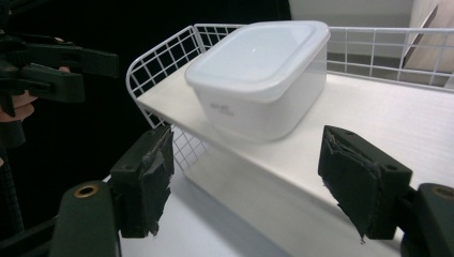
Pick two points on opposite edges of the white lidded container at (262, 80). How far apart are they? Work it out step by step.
True size ≈ 14.1 cm
Opposite edges: (210, 119), (330, 32)
Apparent size = √((330 − 210)² + (119 − 32)²) = 148 px
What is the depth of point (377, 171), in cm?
6.6
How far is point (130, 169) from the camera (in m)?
0.068
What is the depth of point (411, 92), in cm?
21.3
